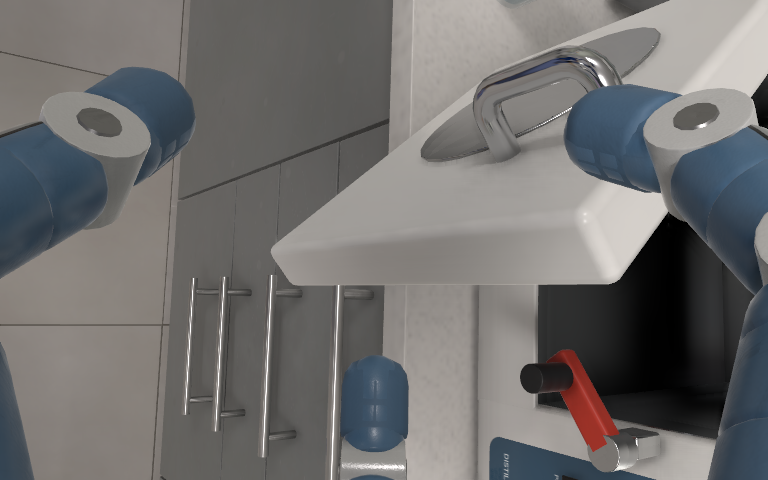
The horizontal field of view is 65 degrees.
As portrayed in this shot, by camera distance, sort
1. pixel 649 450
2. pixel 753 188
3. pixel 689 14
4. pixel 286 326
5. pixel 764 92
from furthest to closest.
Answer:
pixel 286 326, pixel 764 92, pixel 649 450, pixel 689 14, pixel 753 188

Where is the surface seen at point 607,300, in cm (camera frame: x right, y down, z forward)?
(19.2, 5.2, 51.5)

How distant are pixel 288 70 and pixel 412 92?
1.107ft

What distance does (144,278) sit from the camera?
4.039 feet

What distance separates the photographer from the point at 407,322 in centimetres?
47.6

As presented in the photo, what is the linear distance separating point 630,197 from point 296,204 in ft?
1.87

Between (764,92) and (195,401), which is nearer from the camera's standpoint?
(764,92)

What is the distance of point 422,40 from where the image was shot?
0.50 metres

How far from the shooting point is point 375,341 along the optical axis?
573 millimetres

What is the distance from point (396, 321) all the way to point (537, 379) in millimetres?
150

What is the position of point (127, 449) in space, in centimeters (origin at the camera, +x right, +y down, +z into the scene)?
(-50.9, 41.6, 119.2)

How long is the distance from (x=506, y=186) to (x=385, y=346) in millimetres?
288

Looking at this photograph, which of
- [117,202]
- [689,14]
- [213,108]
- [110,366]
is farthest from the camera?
[110,366]

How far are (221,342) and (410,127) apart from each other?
1.443 feet

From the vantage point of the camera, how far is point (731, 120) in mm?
91

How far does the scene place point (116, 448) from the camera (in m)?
1.18

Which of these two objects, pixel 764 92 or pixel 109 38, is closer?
pixel 764 92

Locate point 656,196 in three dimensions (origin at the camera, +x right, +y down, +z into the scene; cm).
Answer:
(9.1, -1.5, 20.0)

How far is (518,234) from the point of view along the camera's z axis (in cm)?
20.0

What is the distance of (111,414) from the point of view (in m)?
1.18

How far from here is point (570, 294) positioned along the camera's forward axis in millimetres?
486

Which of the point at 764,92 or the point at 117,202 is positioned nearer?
the point at 117,202

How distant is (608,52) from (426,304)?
243mm
